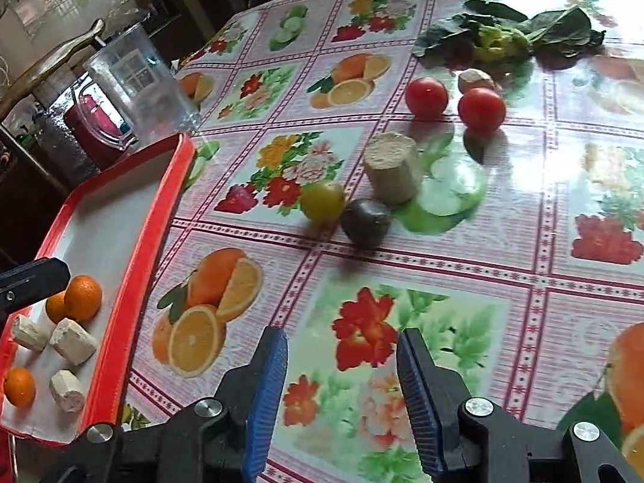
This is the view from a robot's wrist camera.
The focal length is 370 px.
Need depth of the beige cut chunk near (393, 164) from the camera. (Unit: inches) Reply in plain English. About 7.9 inches from the camera.
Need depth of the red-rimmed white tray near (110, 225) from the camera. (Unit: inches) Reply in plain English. About 13.3 inches from the camera.
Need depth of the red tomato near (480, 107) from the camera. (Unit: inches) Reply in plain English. About 8.4 inches from the camera.
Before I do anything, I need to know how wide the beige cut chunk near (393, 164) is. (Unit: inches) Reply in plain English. Maybe 1.3 inches.
